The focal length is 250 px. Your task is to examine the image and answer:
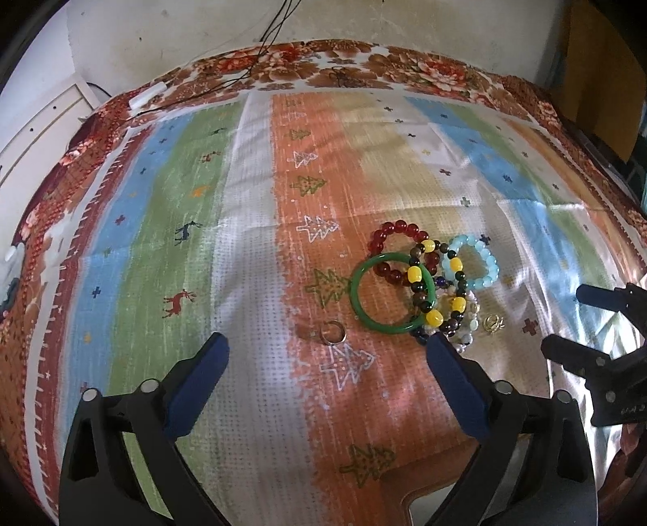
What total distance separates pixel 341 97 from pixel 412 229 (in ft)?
1.294

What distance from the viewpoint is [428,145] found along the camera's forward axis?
348mm

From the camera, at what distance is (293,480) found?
0.406 feet

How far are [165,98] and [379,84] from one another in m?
0.622

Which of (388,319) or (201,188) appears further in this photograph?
(201,188)

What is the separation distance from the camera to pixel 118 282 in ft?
0.662

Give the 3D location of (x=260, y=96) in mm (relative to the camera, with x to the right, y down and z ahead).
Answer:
(-154, -389, 453)

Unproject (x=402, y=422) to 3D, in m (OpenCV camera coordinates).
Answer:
(0.054, 0.114, 0.151)

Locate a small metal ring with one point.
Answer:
(332, 333)

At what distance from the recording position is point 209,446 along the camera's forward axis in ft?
0.430

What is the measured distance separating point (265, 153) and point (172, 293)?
0.233 m

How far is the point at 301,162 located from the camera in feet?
1.021

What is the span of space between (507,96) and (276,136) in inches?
35.87

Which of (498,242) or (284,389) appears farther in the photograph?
(498,242)

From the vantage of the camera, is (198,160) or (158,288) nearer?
(158,288)

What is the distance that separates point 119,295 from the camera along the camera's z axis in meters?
0.194

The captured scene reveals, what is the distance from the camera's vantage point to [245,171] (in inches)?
11.81

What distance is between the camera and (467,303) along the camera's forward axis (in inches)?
7.84
